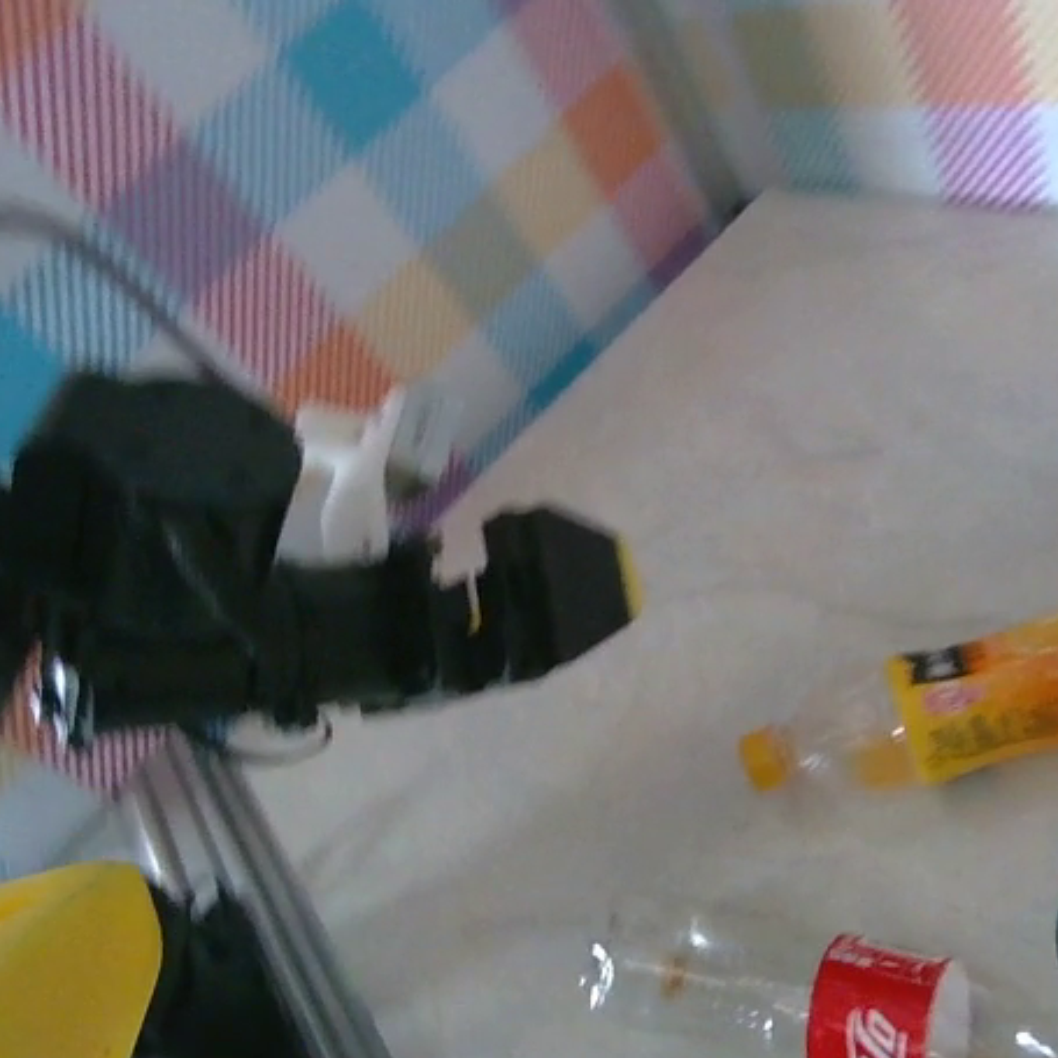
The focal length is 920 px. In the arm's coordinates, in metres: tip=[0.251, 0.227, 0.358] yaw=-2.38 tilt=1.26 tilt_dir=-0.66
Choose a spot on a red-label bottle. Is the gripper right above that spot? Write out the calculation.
Red-label bottle: at (877, 1024)
Going straight down, the gripper lands: below the picture
Error right in the picture ≈ -0.028 m
Error up in the picture ≈ 0.071 m
Picture right, in the arm's axes = (cos(yaw), sin(yaw)) = (cos(-2.38), sin(-2.38)) = (-0.724, -0.690)
Picture up, in the arm's axes = (-sin(yaw), cos(yaw)) = (0.690, -0.724)
Move = error right * picture right + error up * picture up = -0.028 * (-0.724, -0.690) + 0.071 * (0.690, -0.724) = (0.069, -0.032) m
New position = tip + move = (0.251, 0.227) + (0.069, -0.032) = (0.320, 0.195) m
Distance to move = sqrt(0.069^2 + (-0.032)^2) = 0.076 m
Lined up (within 0.02 m)? 0.076 >= 0.02, so no
